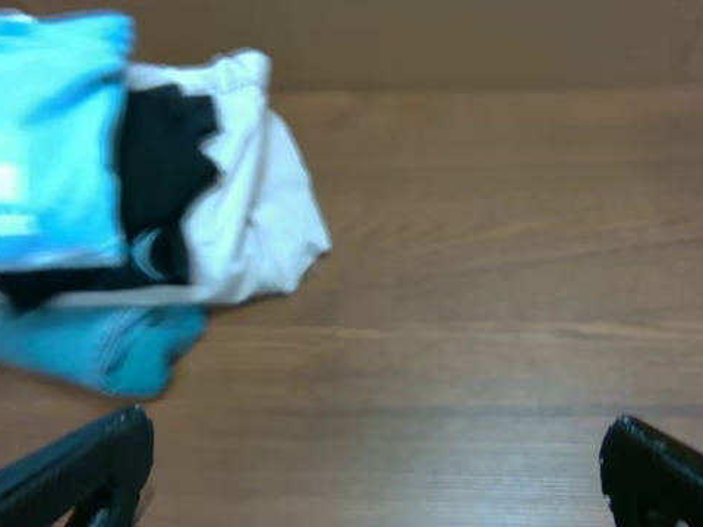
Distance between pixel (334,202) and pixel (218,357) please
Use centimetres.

19.9

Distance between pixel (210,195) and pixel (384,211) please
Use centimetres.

17.2

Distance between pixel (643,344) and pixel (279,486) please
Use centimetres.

29.9

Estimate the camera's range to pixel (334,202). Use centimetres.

50.1

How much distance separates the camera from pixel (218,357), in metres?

0.392

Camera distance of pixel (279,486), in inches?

12.7

